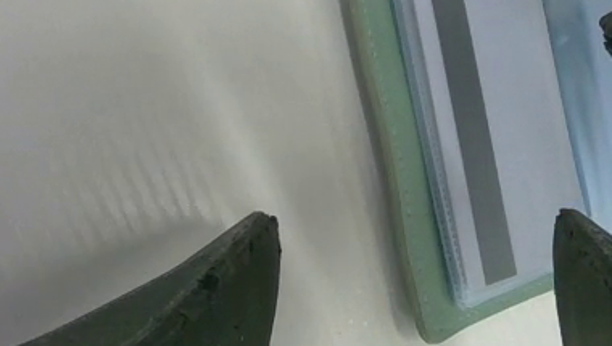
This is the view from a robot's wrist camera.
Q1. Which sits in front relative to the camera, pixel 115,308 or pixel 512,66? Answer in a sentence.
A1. Of pixel 115,308 and pixel 512,66, the one in front from the camera's view is pixel 115,308.

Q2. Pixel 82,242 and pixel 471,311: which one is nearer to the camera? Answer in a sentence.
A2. Weighing pixel 82,242 against pixel 471,311 for camera distance, the nearer is pixel 82,242.

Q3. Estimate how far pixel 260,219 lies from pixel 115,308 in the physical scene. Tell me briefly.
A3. Straight-line distance, pixel 115,308 to pixel 260,219: 46 mm.

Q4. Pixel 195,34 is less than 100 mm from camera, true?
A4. Nope.

